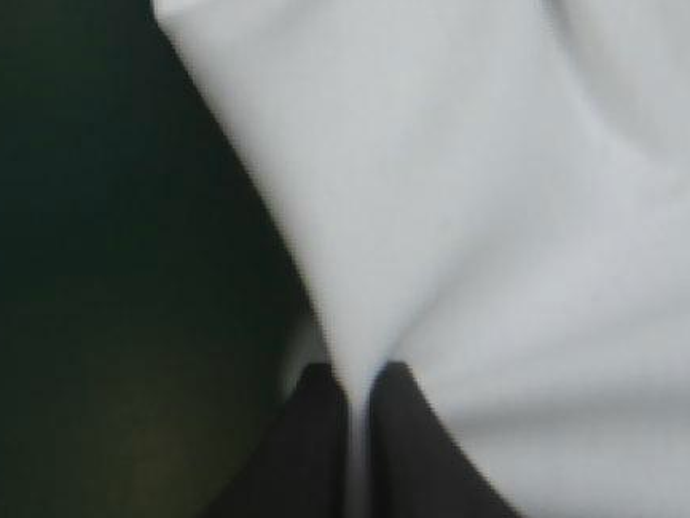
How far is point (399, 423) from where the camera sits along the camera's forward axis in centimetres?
9.7

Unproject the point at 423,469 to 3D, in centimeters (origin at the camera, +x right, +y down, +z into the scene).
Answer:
(0.8, 2.3, 8.7)

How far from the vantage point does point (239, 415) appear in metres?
0.25

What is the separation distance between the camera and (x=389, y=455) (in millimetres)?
91

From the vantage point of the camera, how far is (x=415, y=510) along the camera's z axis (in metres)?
0.08

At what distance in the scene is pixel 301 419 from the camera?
0.321 feet

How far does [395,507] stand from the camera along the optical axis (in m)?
0.08

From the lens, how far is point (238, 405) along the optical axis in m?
0.25

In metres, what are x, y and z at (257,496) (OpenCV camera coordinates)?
(-0.009, 0.024, 0.082)

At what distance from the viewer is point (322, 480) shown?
0.09m

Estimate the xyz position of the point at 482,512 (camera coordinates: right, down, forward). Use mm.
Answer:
(13, 25, 79)

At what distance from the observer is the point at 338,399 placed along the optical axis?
0.10 meters

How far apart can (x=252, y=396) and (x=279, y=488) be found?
0.17 meters
